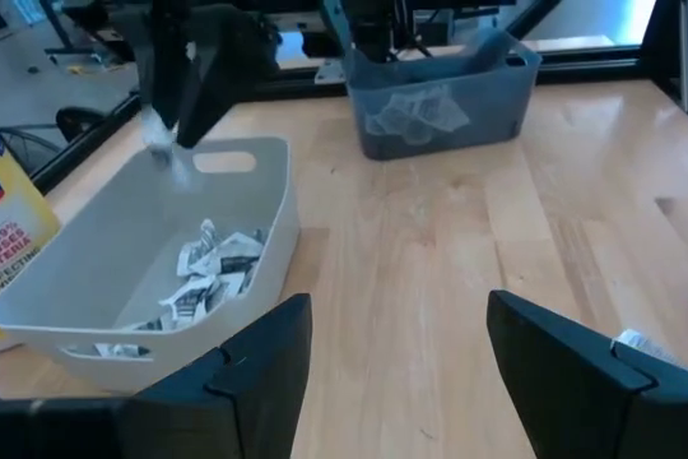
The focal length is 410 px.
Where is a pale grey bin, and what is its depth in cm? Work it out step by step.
Pixel: (98, 276)
Edge pixels: (68, 370), (287, 145)
Size in pixels = √((287 - 68)² + (370 - 145)²) = 314 px
Real size ≈ 21.4 cm
Distance from the camera = focal length · real size / size in pixels = 410 · 21.4 / 314 = 27.9 cm
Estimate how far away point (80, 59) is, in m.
3.650
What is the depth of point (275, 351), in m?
0.074
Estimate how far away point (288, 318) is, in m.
0.089
